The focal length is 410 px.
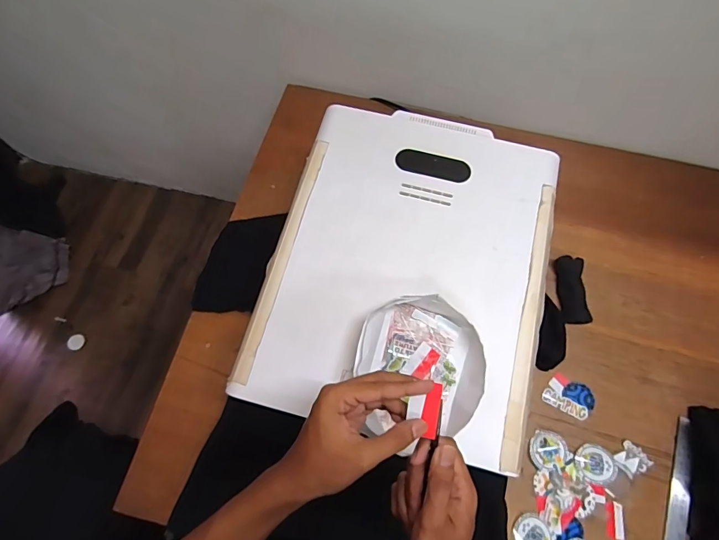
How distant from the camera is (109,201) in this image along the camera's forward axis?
69.34 inches

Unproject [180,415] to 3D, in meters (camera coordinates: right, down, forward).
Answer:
(-0.301, 0.244, 0.687)

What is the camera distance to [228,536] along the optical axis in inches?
13.23

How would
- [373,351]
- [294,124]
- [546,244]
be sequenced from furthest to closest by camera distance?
[294,124] > [546,244] > [373,351]

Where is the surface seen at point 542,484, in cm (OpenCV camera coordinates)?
(29.5, 34.6, 65.8)

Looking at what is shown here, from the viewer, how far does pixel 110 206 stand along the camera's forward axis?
5.753ft

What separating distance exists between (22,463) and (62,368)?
0.741 metres

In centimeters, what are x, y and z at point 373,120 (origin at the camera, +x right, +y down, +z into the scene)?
(2.4, -25.5, 69.8)

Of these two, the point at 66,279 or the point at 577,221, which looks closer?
the point at 577,221

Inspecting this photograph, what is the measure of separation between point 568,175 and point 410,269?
49.4cm

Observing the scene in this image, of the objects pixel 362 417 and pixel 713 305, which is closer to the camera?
pixel 362 417

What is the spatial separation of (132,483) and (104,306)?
1.108 m

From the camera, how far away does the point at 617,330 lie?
0.749 m

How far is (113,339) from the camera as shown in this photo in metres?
1.533

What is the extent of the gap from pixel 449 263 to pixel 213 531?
0.440 meters

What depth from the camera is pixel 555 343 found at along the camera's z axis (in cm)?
72.3

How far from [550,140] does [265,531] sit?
3.005 feet

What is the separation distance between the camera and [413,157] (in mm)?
674

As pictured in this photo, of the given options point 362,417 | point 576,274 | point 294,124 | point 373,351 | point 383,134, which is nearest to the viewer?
point 362,417

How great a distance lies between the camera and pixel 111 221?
1.733 m

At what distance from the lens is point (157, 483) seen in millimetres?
655

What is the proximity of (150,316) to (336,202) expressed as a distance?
1.248m

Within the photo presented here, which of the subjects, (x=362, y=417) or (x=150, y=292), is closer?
(x=362, y=417)
